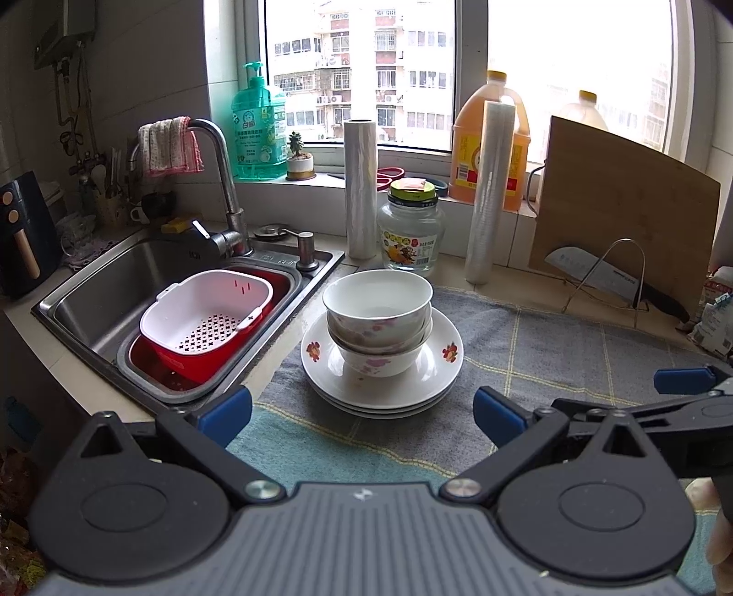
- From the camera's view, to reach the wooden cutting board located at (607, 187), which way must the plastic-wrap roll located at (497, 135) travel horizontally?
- Right
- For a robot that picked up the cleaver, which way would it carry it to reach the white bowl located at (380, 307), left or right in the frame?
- Left
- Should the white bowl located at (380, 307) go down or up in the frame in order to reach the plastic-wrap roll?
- Up
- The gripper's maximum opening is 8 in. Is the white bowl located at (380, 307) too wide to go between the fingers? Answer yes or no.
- No
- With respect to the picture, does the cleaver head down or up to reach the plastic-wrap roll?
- Up
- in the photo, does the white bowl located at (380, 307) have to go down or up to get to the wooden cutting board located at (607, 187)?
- Up
